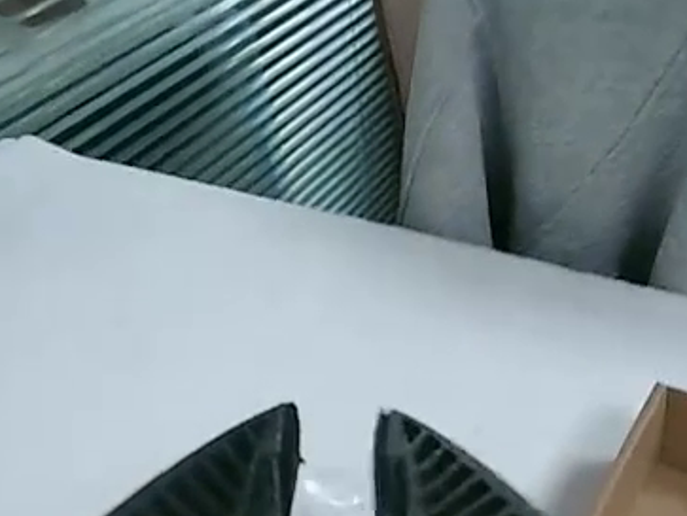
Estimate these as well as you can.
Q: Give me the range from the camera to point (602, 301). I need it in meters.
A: 0.492 m
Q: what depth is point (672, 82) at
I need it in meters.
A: 0.424 m
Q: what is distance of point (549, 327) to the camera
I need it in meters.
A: 0.481 m
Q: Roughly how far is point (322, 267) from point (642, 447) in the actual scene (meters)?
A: 0.247 m
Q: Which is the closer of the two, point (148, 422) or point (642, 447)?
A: Point (642, 447)
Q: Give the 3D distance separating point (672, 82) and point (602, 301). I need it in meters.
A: 0.132 m
